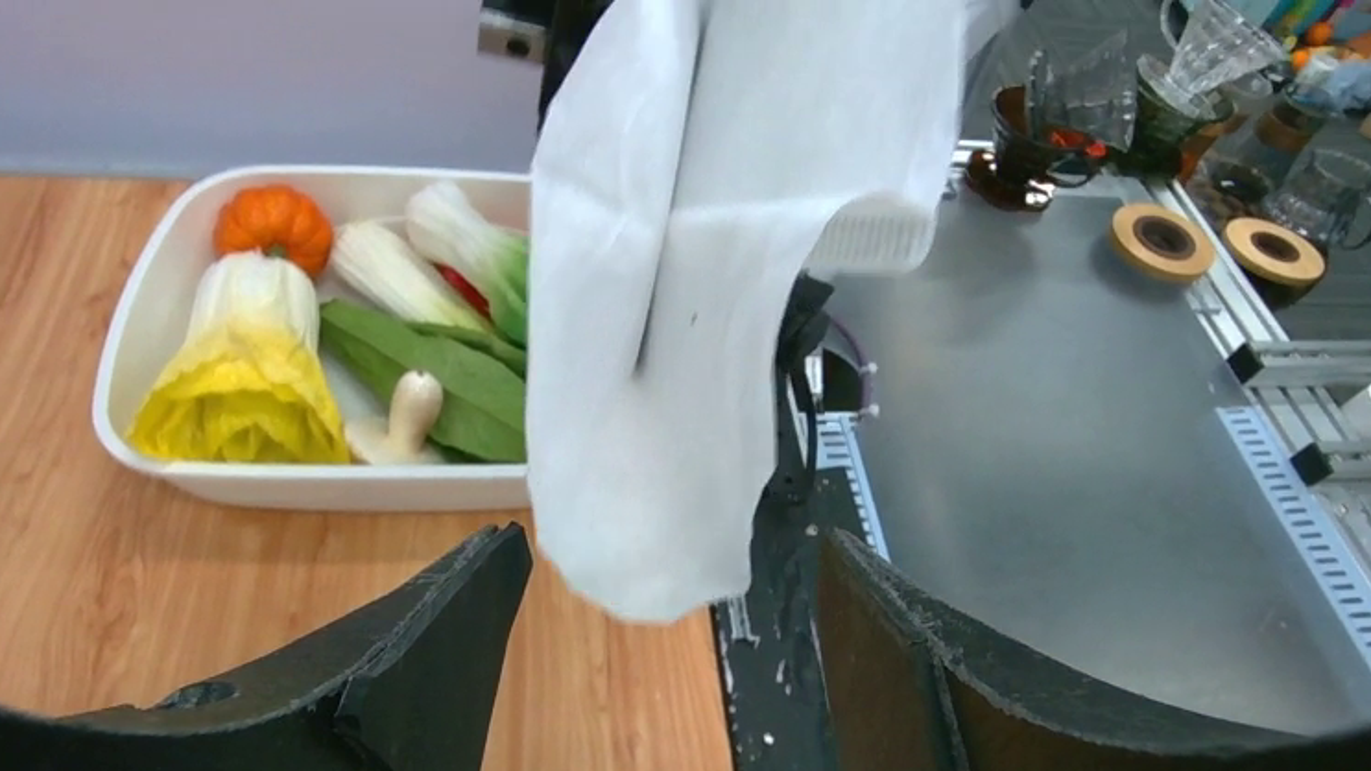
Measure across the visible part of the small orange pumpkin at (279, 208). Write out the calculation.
True size: about 5.3 cm
Edges: (269, 252), (285, 184)
Apparent size = sqrt((285 - 269)^2 + (252 - 184)^2) = 70 px
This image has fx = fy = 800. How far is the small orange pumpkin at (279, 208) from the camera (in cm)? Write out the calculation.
Distance from the camera = focal length * true size / apparent size = 800 * 5.3 / 70 = 60.6 cm
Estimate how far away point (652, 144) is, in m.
0.110
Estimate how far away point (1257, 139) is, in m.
1.076
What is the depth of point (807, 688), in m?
0.503
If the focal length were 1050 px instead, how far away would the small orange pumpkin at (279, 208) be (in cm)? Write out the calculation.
Distance from the camera = focal length * true size / apparent size = 1050 * 5.3 / 70 = 79.5 cm
